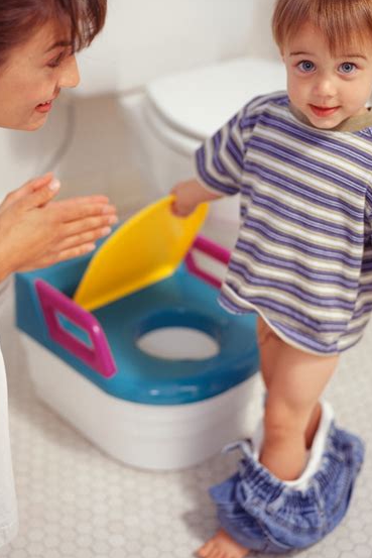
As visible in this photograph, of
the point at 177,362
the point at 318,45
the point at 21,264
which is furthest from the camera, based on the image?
the point at 177,362

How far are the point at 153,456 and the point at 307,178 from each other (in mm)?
504

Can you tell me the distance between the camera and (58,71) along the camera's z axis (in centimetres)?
92

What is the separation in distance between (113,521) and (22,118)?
569mm

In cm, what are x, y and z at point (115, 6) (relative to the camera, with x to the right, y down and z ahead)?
(-13, -48, 152)

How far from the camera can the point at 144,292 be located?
4.53 feet

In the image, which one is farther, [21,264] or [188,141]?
[188,141]

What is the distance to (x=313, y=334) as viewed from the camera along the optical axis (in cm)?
100

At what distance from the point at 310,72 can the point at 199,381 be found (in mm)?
469

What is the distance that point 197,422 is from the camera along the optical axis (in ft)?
4.01

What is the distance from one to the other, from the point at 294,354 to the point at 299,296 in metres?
0.08

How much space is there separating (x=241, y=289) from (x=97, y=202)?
214mm

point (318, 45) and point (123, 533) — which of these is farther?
point (123, 533)

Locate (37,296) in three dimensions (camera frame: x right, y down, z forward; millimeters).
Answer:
(-215, 25, 1248)

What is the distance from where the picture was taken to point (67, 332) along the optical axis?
1233 millimetres

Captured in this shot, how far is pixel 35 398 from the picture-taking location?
4.62 ft

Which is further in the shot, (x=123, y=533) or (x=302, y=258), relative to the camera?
(x=123, y=533)

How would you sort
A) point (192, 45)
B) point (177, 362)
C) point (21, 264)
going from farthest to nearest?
1. point (192, 45)
2. point (177, 362)
3. point (21, 264)

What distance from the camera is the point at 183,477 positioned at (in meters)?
1.26

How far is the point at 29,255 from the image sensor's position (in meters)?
1.02

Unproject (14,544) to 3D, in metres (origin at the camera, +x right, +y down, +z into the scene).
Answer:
(-0.23, 0.35, 1.14)

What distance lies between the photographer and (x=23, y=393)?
56.0 inches

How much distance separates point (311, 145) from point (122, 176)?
3.55 feet
